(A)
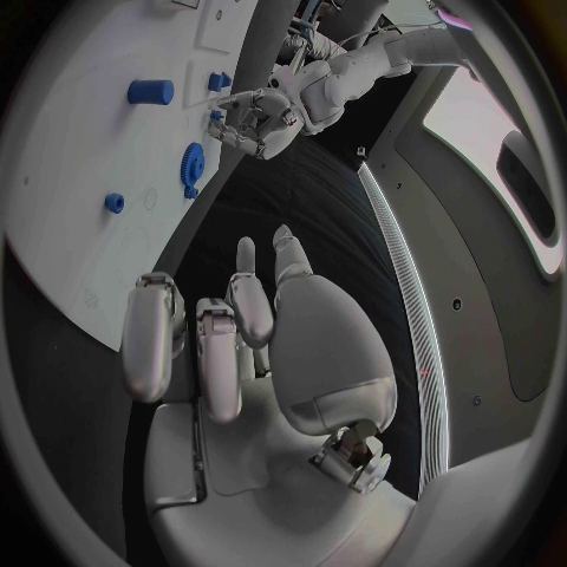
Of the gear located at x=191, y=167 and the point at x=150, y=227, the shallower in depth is the point at x=150, y=227.
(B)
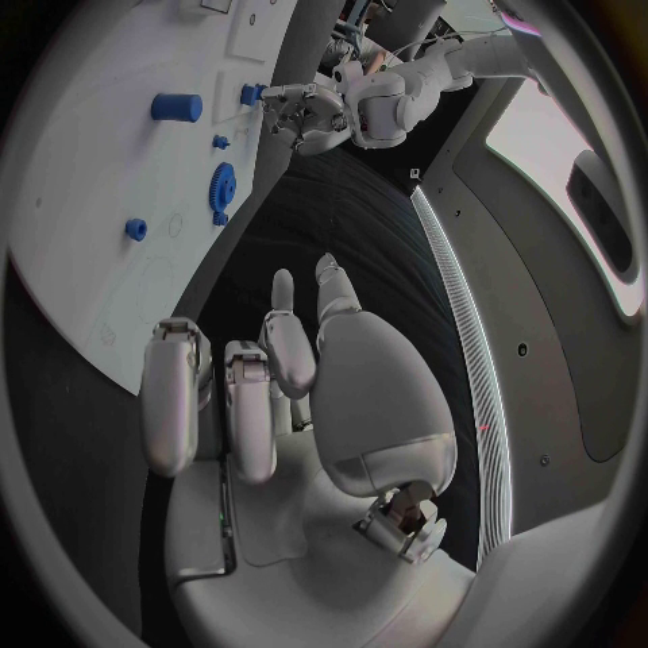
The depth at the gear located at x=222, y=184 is 206 mm.
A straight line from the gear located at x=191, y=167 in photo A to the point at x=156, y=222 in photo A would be 91 mm long.
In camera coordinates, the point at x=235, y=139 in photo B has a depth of 201 mm.
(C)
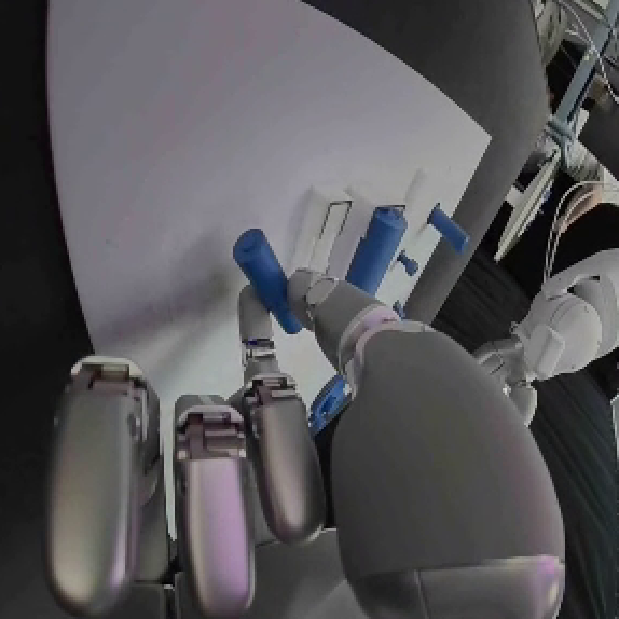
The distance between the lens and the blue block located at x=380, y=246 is 177 mm.
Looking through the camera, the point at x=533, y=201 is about 1316 mm away.
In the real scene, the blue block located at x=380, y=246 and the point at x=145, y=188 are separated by 133 mm, point to point.
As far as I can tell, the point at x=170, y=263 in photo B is 169 mm from the camera.
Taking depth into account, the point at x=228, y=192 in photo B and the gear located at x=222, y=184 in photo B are 18 mm apart.
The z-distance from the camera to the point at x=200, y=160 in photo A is 214 mm.
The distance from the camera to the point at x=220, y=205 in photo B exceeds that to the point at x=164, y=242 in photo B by 81 mm.
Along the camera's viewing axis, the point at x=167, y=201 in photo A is 190 mm out.
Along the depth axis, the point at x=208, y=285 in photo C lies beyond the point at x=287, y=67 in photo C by 32 mm.
